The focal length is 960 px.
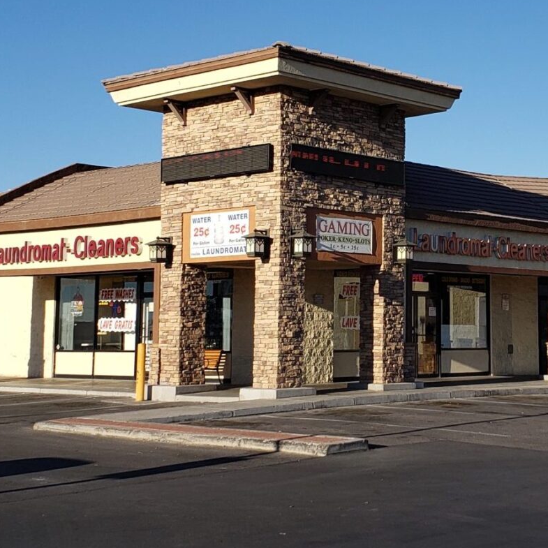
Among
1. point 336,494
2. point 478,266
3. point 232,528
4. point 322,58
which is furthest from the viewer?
point 478,266

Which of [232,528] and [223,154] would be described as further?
[223,154]

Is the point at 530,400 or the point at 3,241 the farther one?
the point at 3,241

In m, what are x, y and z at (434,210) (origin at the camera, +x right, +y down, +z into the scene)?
(4.01, -1.59, 24.02)

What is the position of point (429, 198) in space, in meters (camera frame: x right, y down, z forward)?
(4.15, -2.01, 25.66)

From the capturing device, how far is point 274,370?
2018cm

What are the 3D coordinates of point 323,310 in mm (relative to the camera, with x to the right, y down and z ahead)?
(1279, 954, 24769)

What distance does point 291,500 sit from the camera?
948 centimetres

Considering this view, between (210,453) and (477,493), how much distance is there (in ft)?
14.5

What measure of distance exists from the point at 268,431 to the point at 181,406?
4.20 meters

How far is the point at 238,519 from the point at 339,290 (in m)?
16.7

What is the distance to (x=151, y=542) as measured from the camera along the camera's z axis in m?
7.66

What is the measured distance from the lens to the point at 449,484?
34.1ft

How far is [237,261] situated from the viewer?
21.6m

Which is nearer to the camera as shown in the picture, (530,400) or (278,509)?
(278,509)

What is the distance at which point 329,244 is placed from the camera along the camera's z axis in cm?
2112

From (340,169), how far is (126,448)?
976cm

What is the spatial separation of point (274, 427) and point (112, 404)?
568cm

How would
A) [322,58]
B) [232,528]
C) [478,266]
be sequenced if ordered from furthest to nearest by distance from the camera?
[478,266] > [322,58] > [232,528]

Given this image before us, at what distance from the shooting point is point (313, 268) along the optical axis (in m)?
24.0

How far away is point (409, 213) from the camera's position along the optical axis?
2327 cm

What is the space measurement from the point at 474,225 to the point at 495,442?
11.9m

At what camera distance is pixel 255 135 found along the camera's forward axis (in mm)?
20778
